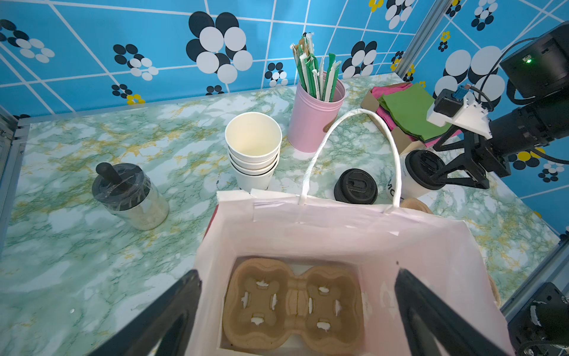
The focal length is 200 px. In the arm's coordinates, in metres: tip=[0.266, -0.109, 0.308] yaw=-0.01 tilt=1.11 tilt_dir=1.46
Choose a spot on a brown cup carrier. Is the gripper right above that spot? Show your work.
Brown cup carrier: at (279, 304)
Going straight down, the gripper lands at: (261, 309)
Gap right in the image ~ 0.028 m
Gap up in the image ~ 0.005 m
Image right, in the arm's axes = (cos(yaw), sin(yaw)) = (cos(-0.01), sin(-0.01)) = (1.000, -0.010)
Image up, in the arm's axes = (-sin(yaw), cos(yaw)) = (0.010, 1.000)
Move = gap right * image right + gap up * image up = 0.028 * (1.000, -0.010) + 0.005 * (0.010, 1.000) = (0.028, 0.005) m
Target = tip + move = (0.266, -0.109) + (0.028, 0.005) = (0.294, -0.104) m
Length of the move = sqrt(0.028**2 + 0.005**2) = 0.028 m
Lined up (within 0.02 m)? 0.028 >= 0.02, so no
